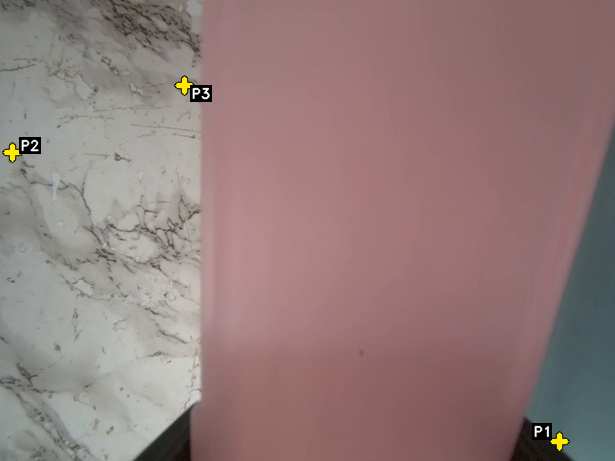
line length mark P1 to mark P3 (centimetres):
22
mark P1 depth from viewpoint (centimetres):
11
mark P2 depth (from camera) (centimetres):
21
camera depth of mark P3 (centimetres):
17
